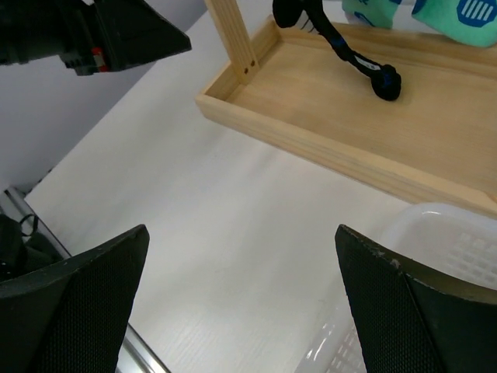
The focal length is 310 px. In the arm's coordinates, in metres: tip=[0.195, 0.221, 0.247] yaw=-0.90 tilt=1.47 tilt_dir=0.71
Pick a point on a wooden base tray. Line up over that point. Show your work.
Wooden base tray: pixel (423, 147)
Spot straight below the gripper: (311, 321)
Offset right in the image ≈ 0.171 m
Offset up in the image ≈ 0.199 m
Image right, in the arm's axes = (cos(yaw), sin(yaw)) = (cos(-0.90), sin(-0.90)) = (0.622, -0.783)
Image up, in the arm's axes = (-sin(yaw), cos(yaw)) = (0.783, 0.622)
Move = offset right × image right + offset up × image up = 0.171 × (0.622, -0.783) + 0.199 × (0.783, 0.622) = (0.262, -0.010) m
New position = tip + move = (0.195, 0.221) + (0.262, -0.010) = (0.457, 0.211) m
Distance to move = √(0.262² + (-0.010)²) = 0.262 m
Lined up to begin with (within 0.02 m)? 0.262 ≥ 0.02, so no
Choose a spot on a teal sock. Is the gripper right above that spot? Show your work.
Teal sock: pixel (467, 21)
Spot straight below the gripper: (311, 321)
Offset right in the image ≈ 0.245 m
Offset up in the image ≈ 0.319 m
Image right, in the arm's axes = (cos(yaw), sin(yaw)) = (cos(-0.90), sin(-0.90)) = (0.622, -0.783)
Image up, in the arm's axes = (-sin(yaw), cos(yaw)) = (0.783, 0.622)
Move = offset right × image right + offset up × image up = 0.245 × (0.622, -0.783) + 0.319 × (0.783, 0.622) = (0.402, 0.007) m
New position = tip + move = (0.195, 0.221) + (0.402, 0.007) = (0.597, 0.228) m
Distance to move = √(0.402² + 0.007²) = 0.402 m
Lined up (within 0.02 m)? 0.402 ≥ 0.02, so no
